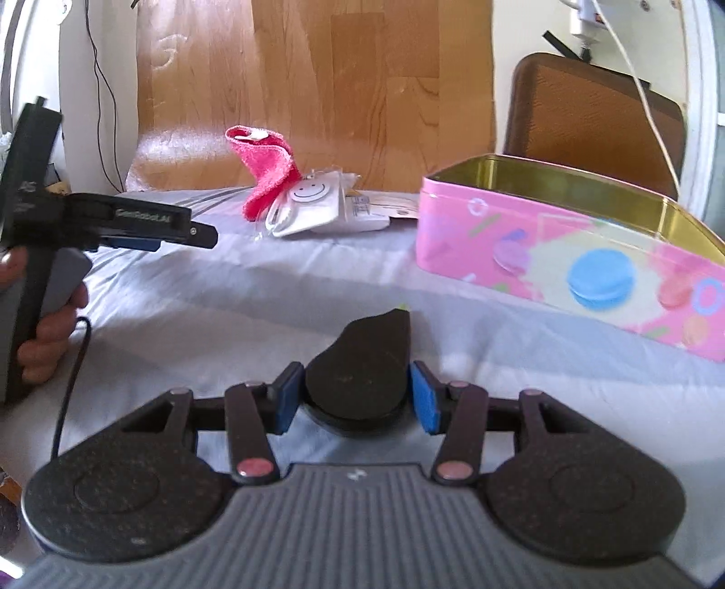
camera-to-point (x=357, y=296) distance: 0.233m
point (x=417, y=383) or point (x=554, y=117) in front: Point (x=417, y=383)
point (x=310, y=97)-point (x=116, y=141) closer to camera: Point (x=310, y=97)
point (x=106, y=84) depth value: 0.530m
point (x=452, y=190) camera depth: 0.218m
